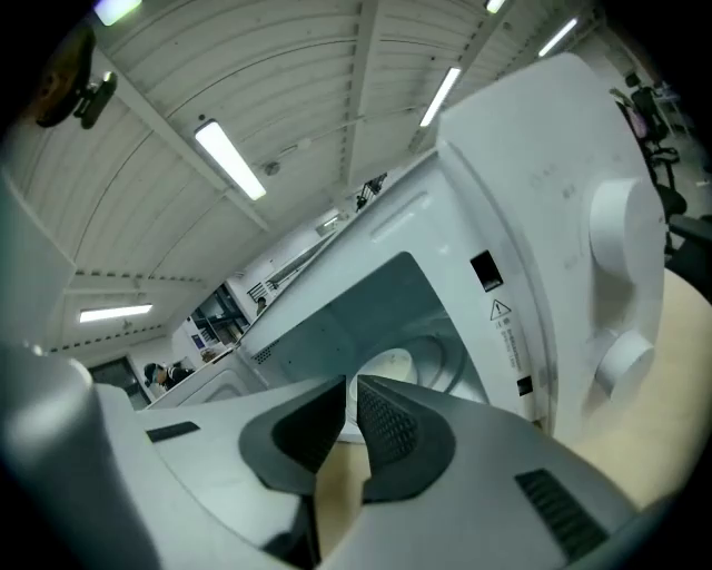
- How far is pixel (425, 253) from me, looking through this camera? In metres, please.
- 0.087 metres
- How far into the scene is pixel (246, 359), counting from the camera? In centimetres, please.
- 23.6 centimetres
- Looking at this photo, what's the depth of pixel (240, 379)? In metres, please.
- 0.217 metres
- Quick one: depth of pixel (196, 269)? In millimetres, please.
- 2500 millimetres
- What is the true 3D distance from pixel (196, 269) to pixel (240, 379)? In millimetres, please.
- 3635 millimetres
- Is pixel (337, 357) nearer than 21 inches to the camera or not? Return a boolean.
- True
